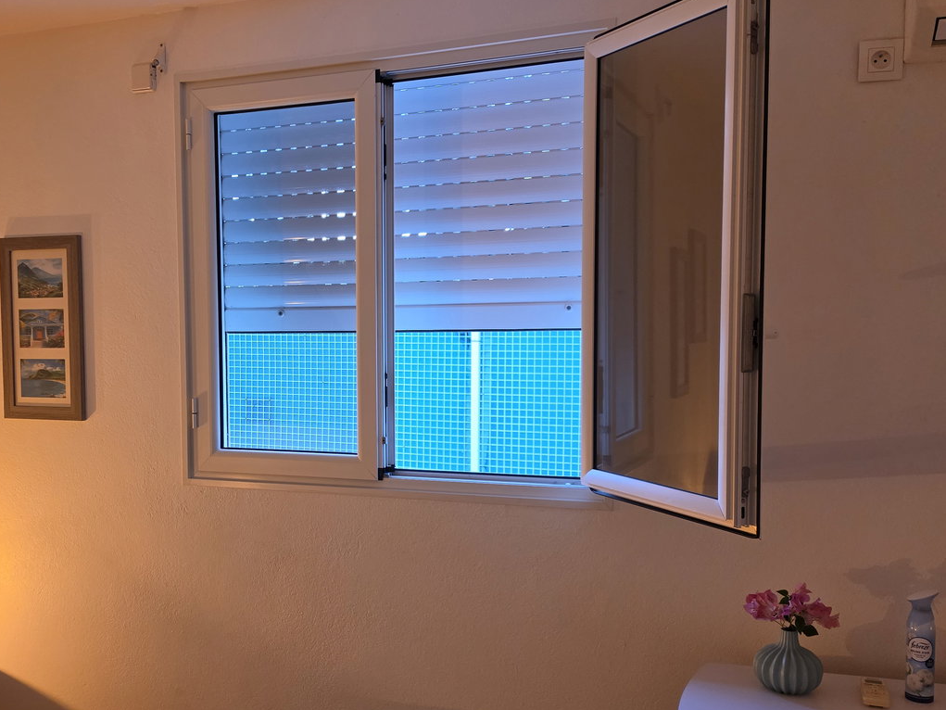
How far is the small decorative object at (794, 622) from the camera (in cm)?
207.6
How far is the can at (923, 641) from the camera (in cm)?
201.5
